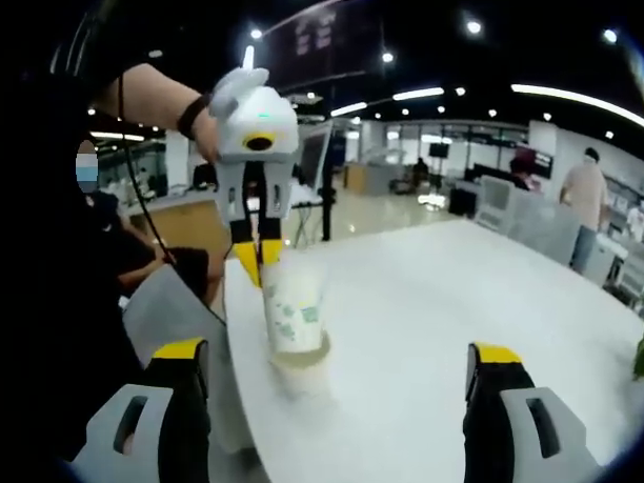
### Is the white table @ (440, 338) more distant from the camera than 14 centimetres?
yes

